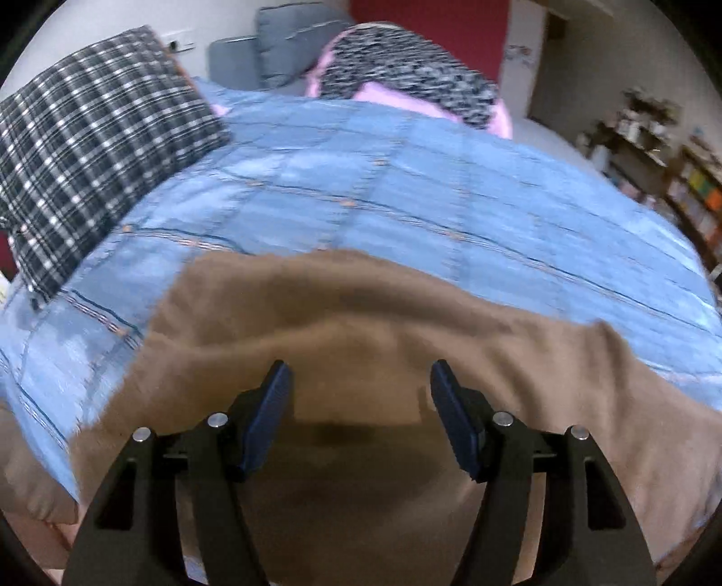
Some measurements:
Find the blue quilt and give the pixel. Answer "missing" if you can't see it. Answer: column 406, row 189
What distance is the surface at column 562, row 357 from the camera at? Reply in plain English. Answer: About 17.7 cm from the camera.
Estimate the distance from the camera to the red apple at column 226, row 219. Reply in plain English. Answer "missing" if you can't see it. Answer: missing
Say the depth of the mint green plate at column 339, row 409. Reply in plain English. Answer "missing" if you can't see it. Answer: missing
